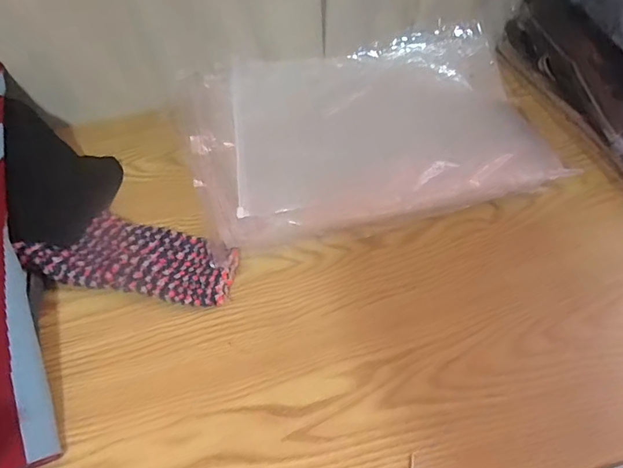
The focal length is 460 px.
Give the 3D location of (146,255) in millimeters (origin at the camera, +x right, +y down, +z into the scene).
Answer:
(-173, 23, 481)

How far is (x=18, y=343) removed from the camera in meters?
0.39

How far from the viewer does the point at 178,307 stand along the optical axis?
1.491 feet

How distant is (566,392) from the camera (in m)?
0.41

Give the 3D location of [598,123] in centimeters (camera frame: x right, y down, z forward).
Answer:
(35.1, -13.5, 56.1)

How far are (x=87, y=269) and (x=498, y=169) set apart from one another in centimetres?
45.5

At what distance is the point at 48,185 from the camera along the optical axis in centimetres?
56.4

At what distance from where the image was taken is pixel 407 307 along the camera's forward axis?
0.46m

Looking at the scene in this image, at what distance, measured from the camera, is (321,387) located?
409mm

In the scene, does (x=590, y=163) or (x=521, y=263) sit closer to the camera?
(x=521, y=263)

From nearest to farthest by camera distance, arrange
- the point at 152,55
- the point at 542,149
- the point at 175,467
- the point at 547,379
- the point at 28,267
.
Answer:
the point at 175,467
the point at 547,379
the point at 28,267
the point at 542,149
the point at 152,55

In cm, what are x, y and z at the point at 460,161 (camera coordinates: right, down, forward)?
(17.2, -8.4, 53.3)

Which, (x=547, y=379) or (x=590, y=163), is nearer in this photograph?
(x=547, y=379)

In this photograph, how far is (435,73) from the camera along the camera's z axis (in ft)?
2.11

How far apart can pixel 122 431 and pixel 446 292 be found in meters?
0.33

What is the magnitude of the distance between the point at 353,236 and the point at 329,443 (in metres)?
0.22

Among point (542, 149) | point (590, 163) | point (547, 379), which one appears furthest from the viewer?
point (590, 163)

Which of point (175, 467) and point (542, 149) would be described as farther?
point (542, 149)

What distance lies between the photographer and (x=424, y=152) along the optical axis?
0.58 meters

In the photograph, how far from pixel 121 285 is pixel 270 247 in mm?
155

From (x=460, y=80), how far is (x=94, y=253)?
1.692 feet

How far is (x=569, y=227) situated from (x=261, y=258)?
0.34 metres

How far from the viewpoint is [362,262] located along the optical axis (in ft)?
1.63
